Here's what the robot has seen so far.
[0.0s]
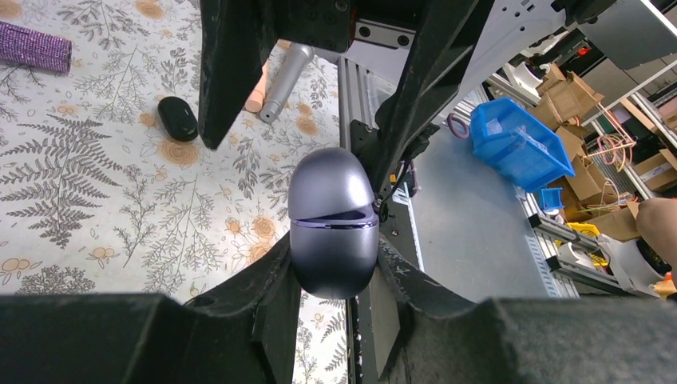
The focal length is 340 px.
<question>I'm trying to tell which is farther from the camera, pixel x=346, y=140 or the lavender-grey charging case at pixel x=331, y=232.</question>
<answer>Of pixel x=346, y=140 and the lavender-grey charging case at pixel x=331, y=232, the more distant from the viewpoint is pixel x=346, y=140.</answer>
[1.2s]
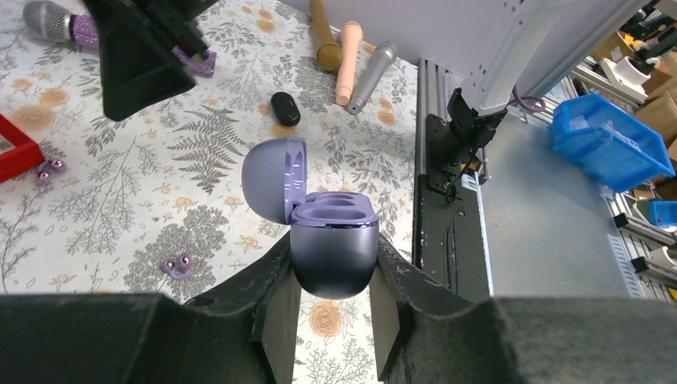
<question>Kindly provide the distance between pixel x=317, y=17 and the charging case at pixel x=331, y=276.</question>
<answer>The distance of pixel x=317, y=17 from the charging case at pixel x=331, y=276 is about 74.0 centimetres.</answer>
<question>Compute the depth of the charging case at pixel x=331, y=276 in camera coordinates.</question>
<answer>The charging case at pixel x=331, y=276 is at a depth of 10.0 centimetres.</answer>
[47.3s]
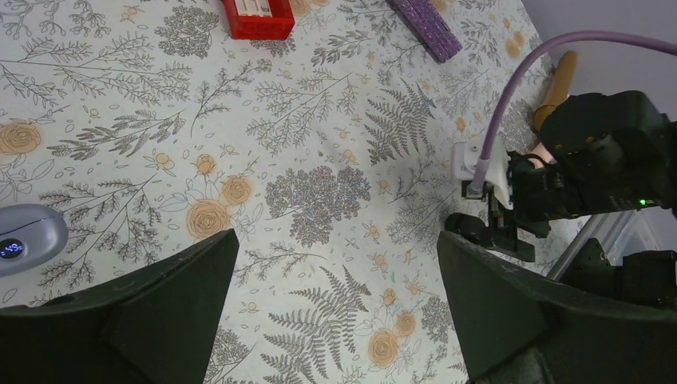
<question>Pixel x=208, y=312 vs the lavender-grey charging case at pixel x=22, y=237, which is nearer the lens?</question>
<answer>Between pixel x=208, y=312 and the lavender-grey charging case at pixel x=22, y=237, the one more in the foreground is pixel x=208, y=312.</answer>
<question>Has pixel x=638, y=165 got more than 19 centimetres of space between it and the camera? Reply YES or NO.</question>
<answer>YES</answer>
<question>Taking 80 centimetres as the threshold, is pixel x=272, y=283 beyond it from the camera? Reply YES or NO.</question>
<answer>NO</answer>
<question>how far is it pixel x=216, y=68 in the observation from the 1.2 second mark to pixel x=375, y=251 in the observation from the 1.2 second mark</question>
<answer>Going straight from pixel x=216, y=68 in the observation from the 1.2 second mark to pixel x=375, y=251 in the observation from the 1.2 second mark covers 56.1 centimetres.</answer>
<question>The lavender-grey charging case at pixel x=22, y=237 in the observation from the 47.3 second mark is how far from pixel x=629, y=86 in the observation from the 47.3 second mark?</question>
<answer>The Euclidean distance from pixel x=629, y=86 in the observation from the 47.3 second mark to the lavender-grey charging case at pixel x=22, y=237 in the observation from the 47.3 second mark measures 91.6 centimetres.</answer>
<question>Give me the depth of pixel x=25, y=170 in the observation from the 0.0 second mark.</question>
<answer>The camera is separated from pixel x=25, y=170 in the observation from the 0.0 second mark by 32.4 centimetres.</answer>
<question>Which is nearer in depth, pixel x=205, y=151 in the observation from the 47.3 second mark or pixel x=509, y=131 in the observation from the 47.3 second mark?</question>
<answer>Checking pixel x=205, y=151 in the observation from the 47.3 second mark against pixel x=509, y=131 in the observation from the 47.3 second mark, the one with less depth is pixel x=205, y=151 in the observation from the 47.3 second mark.</answer>
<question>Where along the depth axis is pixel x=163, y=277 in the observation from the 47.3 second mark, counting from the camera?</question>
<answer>Measured from the camera, pixel x=163, y=277 in the observation from the 47.3 second mark is 9.1 centimetres away.</answer>
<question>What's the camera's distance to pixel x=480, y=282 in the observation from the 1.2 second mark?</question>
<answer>Pixel x=480, y=282 in the observation from the 1.2 second mark is at a depth of 52.8 centimetres.</answer>
